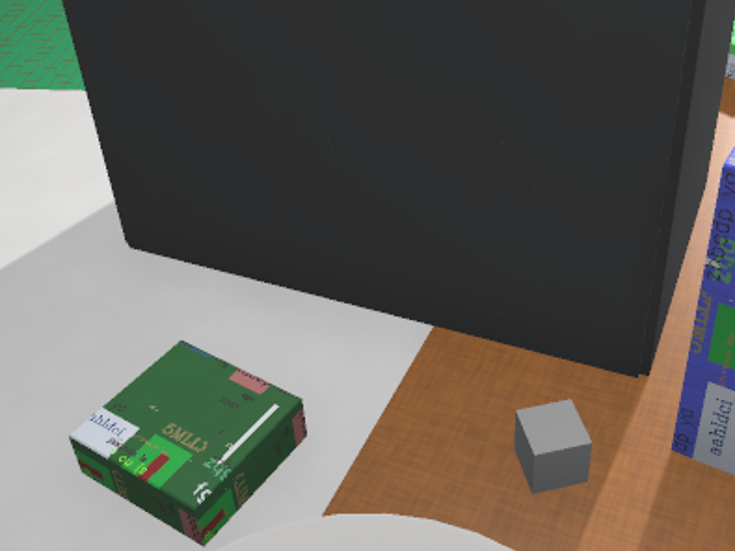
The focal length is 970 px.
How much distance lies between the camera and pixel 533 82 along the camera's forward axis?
1.415ft

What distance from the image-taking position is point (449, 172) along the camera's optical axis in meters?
0.483

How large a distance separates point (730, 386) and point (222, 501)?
236 mm

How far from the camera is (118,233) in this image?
25.51 inches

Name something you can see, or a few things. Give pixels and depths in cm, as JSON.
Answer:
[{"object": "block", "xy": [551, 445], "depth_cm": 44.9}]

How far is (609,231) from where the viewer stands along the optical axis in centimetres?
46.4

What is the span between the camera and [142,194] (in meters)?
0.594

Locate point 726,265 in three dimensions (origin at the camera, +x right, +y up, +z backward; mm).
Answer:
(148, 4, -394)

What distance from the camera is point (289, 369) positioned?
54.1 centimetres

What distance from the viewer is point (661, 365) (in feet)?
1.706

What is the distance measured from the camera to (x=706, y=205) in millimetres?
627

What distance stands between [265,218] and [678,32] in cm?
26.3

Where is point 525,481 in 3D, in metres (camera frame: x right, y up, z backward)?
(0.076, -0.098, -0.469)
